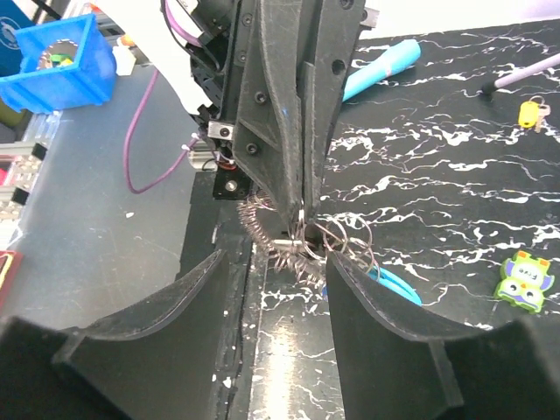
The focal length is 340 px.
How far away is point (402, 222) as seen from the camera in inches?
20.20

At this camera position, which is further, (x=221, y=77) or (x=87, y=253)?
(x=87, y=253)

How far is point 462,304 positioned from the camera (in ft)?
1.49

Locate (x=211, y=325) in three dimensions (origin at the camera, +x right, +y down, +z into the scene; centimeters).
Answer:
(-2.3, 3.7, 11.3)

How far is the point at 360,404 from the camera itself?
88 mm

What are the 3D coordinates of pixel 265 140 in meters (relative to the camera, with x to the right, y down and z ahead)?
(-0.008, -0.039, 0.182)

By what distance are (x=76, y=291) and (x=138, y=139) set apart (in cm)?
31.5

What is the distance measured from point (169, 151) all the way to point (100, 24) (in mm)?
462

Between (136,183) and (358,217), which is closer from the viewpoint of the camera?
(358,217)

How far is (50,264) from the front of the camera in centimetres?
63.1

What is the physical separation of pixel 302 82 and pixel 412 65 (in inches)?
21.42

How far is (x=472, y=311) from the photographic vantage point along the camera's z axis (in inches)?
17.64

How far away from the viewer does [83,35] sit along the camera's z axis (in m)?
0.69

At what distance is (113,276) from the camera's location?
1.935 ft

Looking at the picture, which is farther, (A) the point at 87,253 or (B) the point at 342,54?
(A) the point at 87,253

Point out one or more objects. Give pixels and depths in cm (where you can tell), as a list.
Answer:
- lumpy green toy (523, 280): 43.2 cm
- table (456, 176): 52.2 cm
- keyring (270, 240)
- teal marker (385, 66): 59.0 cm

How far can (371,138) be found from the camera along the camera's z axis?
58.0 centimetres

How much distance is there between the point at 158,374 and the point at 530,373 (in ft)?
0.20
